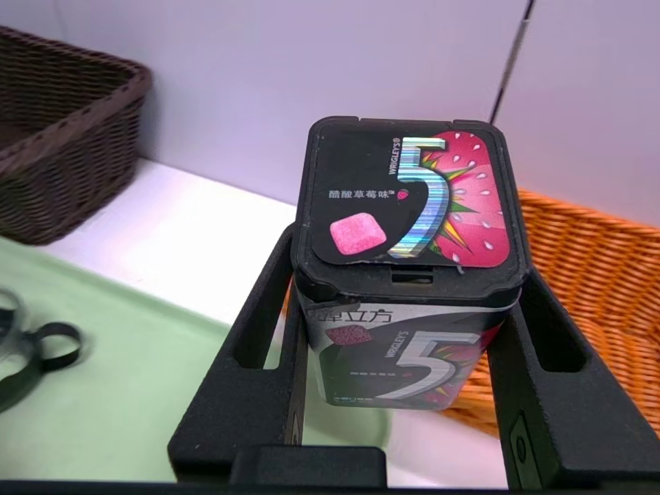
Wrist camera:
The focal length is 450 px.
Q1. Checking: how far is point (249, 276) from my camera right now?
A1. approximately 38.3 cm

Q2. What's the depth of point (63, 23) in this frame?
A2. approximately 42.1 cm

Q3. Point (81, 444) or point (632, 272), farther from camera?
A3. point (632, 272)

